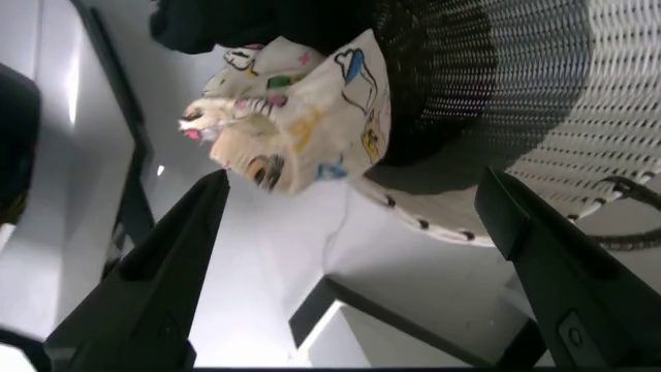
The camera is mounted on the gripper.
How far does the point at (283, 281) lie from the point of view of this shot in inches? Use a full sentence. Answer: Judging by eye, the point at (283, 281) is 31.0 in from the camera.
Estimate how far from the lens the point at (160, 84) is. (in inches) Use a full sentence. Answer: The estimated depth of the point at (160, 84) from the camera is 22.8 in.
So how far away from us is the point at (608, 98) in this picture in inches? Use a full sentence. Answer: The image puts the point at (608, 98) at a depth of 17.7 in.
For this photo, is the point at (268, 241) or the point at (517, 169) closer to the camera? Use a full sentence. Answer: In the depth comparison of the point at (268, 241) and the point at (517, 169), the closer one is the point at (517, 169).
